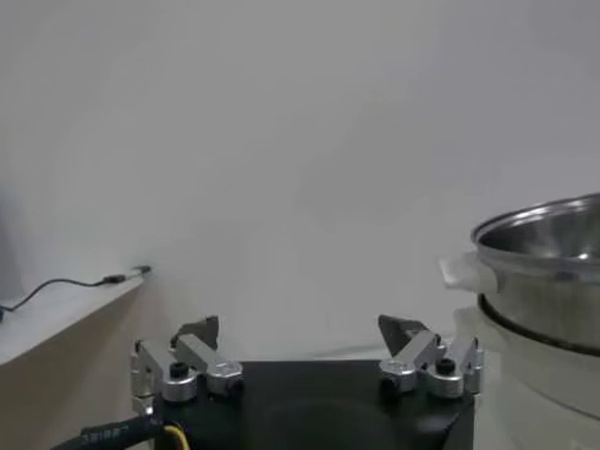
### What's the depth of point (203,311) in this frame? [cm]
73.3 cm

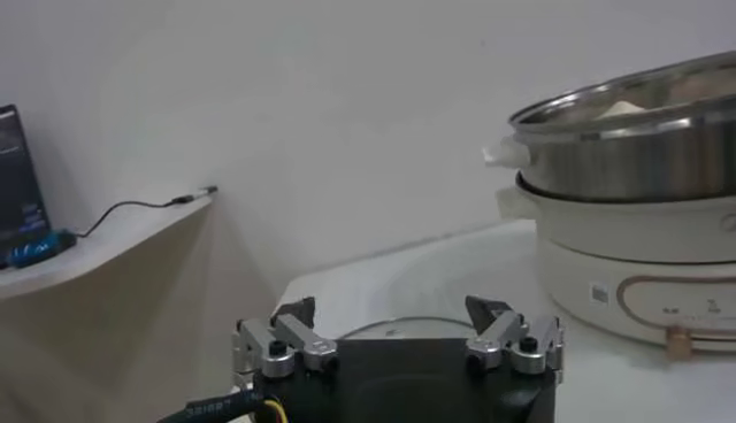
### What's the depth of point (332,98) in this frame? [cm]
67.9 cm

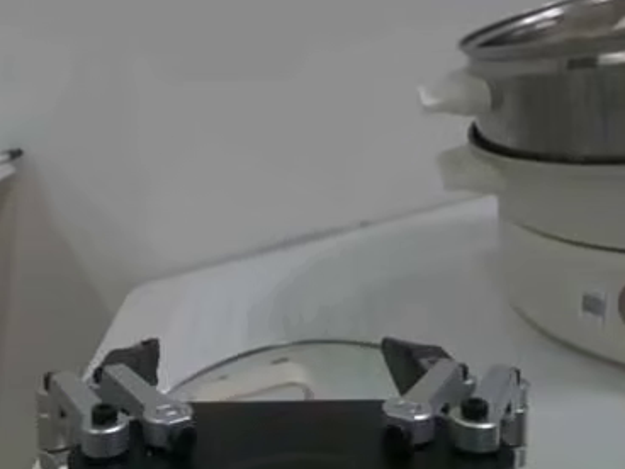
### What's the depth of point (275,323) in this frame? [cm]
55.8 cm

